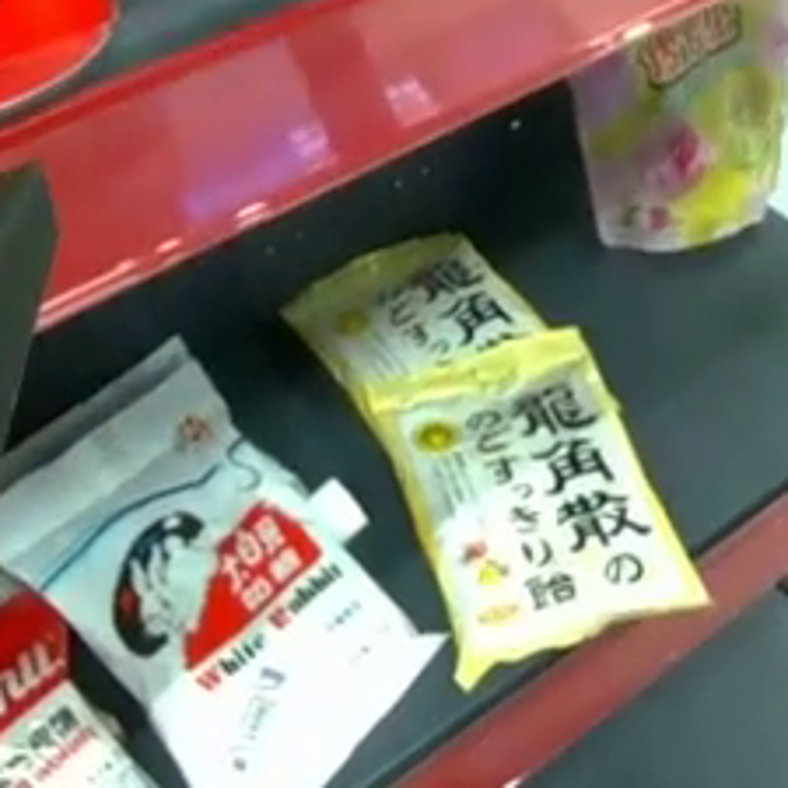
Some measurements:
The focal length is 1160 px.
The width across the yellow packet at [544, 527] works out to 126 millimetres.
